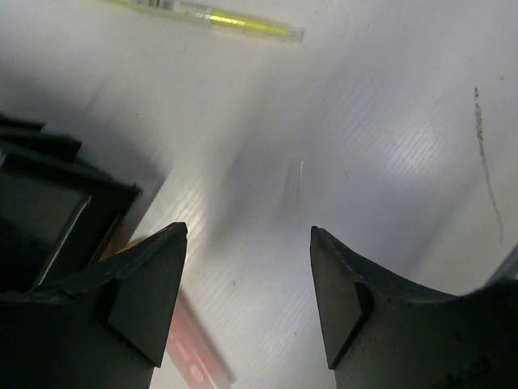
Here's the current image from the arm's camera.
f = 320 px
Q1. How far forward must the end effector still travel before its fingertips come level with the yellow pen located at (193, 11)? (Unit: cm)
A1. 12.0 cm

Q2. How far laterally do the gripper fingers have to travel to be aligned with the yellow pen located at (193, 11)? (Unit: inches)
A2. left 1.3 in

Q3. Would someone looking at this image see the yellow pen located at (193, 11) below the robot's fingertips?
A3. no

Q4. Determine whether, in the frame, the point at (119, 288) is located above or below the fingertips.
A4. below

